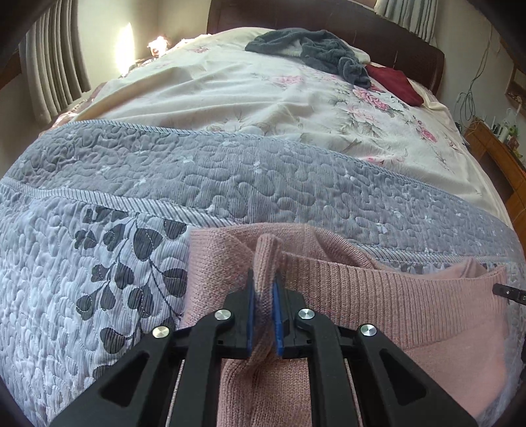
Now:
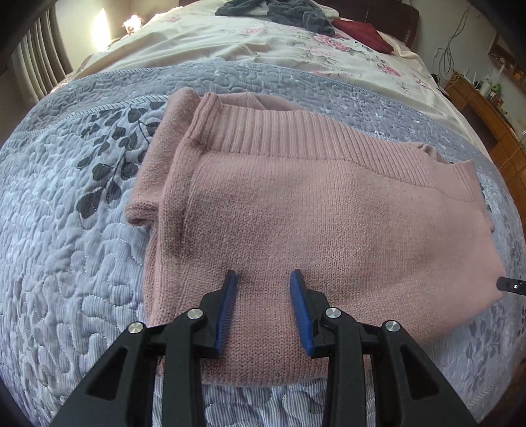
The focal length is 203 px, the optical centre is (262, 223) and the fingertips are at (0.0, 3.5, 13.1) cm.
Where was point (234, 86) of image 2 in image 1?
[281, 195]
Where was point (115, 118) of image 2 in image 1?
[116, 237]
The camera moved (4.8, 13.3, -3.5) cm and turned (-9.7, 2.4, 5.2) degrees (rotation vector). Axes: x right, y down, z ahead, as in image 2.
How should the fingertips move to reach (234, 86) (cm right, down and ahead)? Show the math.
In image 1: (281, 195)
Lens distortion: too large to triangulate
Estimated depth ≈ 24.3 cm
Right of the camera ≈ -4.2 cm
Down from the camera ≈ -20.0 cm
From the fingertips = (right, down, depth) − fingertips = (-4.2, -20.0, 24.3) − (0.0, 3.5, 13.1) = (-4.2, -23.5, 11.2) cm
Between the fingers? no
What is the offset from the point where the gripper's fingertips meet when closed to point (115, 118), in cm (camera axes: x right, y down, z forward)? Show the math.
In image 1: (116, 237)
Lens distortion: too large to triangulate
Estimated depth ≈ 17.9 cm
Right of the camera ≈ -18.7 cm
Down from the camera ≈ -13.3 cm
From the fingertips = (right, down, depth) − fingertips = (-18.7, -13.3, 17.9) − (0.0, 3.5, 13.1) = (-18.7, -16.8, 4.8) cm
Between the fingers? no
